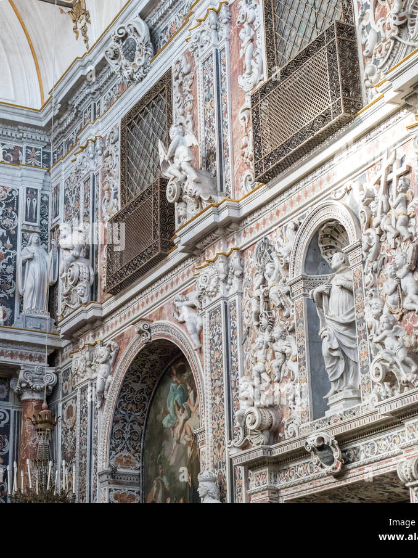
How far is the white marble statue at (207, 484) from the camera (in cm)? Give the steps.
Edges: (205, 470), (210, 503)
Physical size ≈ 34.3 cm
Size in the image = √((210 − 205)² + (503 − 470)²) = 33 px
Focal length ≈ 990 px
Distance = focal length × physical size ÷ size in the image = 990 × 34.3 ÷ 33 = 1029.0 cm
